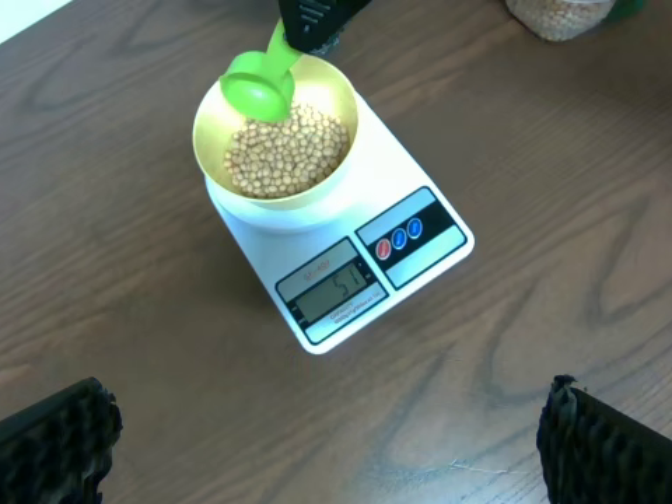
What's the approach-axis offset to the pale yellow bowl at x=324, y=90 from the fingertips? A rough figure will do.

Around 29 cm forward.

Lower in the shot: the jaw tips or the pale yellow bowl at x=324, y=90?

In the shot, the jaw tips appear lower than the pale yellow bowl at x=324, y=90.

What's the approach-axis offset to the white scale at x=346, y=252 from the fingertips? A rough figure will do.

Around 24 cm forward.

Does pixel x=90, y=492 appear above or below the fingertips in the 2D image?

In the 2D image, pixel x=90, y=492 is below the fingertips.

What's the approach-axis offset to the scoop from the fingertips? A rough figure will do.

Around 21 cm forward.

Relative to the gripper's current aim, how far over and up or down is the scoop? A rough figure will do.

Go 5 cm left and 5 cm up.

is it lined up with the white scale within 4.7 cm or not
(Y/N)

N

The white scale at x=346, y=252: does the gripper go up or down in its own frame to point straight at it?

Shift down.

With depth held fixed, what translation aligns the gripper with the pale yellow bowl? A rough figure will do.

Approximately 1 cm left and 3 cm up.

